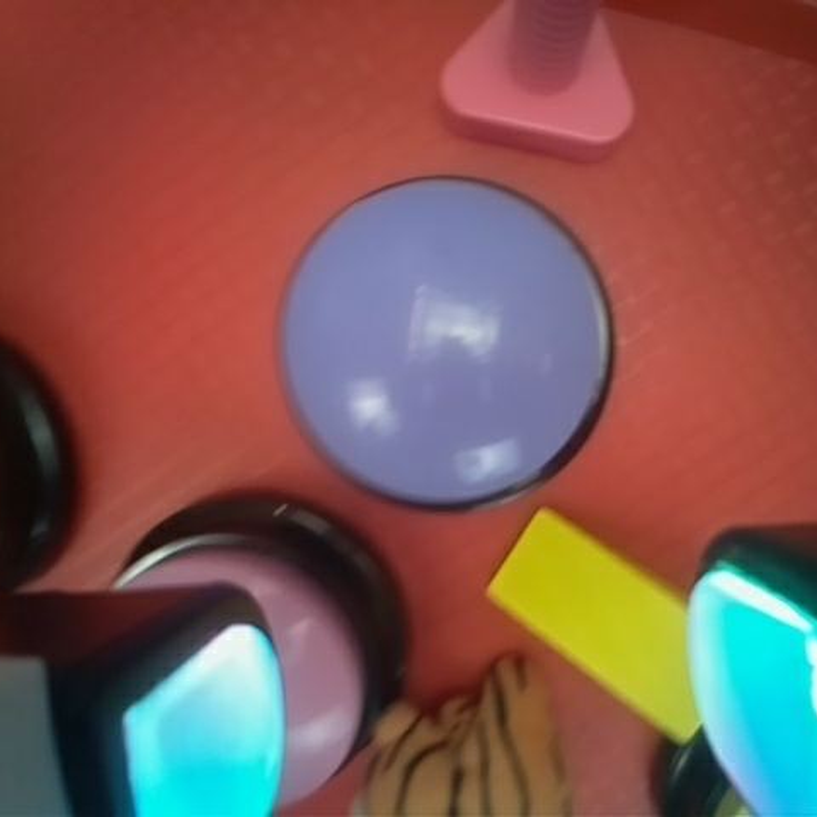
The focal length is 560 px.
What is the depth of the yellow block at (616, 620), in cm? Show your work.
True size ≈ 3.3 cm
Edge pixels: (579, 670), (650, 576)
Size in pixels = √((650 − 579)² + (670 − 576)²) = 118 px
Distance = focal length × true size / size in pixels = 560 × 3.3 / 118 = 15.7 cm
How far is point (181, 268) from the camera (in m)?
0.167
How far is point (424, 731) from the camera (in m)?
0.151
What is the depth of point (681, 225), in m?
0.164
